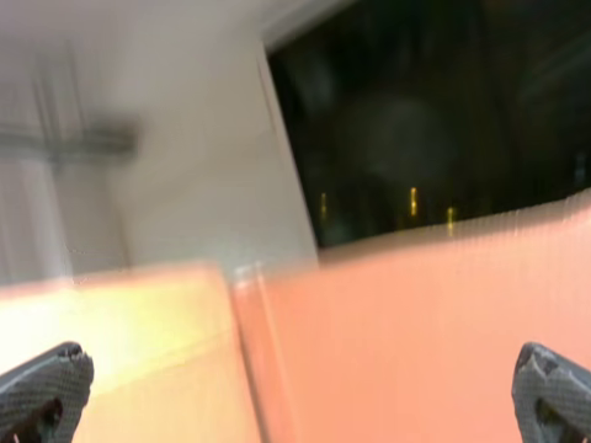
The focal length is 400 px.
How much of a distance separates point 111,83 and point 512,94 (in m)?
2.264

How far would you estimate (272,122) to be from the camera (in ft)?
7.205

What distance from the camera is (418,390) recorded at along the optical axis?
51.5 centimetres

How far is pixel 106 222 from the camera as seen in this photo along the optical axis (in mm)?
2799

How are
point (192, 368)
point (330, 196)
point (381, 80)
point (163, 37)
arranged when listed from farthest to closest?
1. point (163, 37)
2. point (330, 196)
3. point (381, 80)
4. point (192, 368)

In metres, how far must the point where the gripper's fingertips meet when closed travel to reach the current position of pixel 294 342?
0.556

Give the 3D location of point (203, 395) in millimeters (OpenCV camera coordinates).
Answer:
(-141, 268, 612)

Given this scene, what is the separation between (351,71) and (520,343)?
175.8cm

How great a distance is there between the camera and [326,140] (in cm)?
204.9

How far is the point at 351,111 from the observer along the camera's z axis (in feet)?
6.494

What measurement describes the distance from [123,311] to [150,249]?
229.6 centimetres

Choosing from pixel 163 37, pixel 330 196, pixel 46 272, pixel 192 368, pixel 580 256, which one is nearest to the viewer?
pixel 580 256

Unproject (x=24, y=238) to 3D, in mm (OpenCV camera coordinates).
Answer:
(-1691, 104, 2474)

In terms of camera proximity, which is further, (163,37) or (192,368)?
(163,37)

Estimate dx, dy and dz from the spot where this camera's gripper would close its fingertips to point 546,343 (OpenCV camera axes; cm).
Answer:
(27.2, 9.9, 33.3)

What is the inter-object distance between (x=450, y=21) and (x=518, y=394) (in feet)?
6.535

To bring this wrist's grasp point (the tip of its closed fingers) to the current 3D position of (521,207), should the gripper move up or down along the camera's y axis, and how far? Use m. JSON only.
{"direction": "up", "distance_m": 0.093}

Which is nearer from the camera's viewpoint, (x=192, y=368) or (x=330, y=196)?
(x=192, y=368)

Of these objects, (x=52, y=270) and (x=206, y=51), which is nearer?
(x=206, y=51)

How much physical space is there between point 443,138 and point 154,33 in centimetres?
166.5

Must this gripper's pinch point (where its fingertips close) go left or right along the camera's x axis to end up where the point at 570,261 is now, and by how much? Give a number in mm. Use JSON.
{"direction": "right", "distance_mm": 286}

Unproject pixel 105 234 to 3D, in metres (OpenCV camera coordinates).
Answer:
(-1.324, 0.090, 2.776)

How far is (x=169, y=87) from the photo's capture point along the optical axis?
250.6 centimetres

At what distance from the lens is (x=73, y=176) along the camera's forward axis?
8.848 feet

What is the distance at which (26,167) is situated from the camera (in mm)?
2542

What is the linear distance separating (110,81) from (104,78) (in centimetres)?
4.3

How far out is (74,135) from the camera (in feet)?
8.590
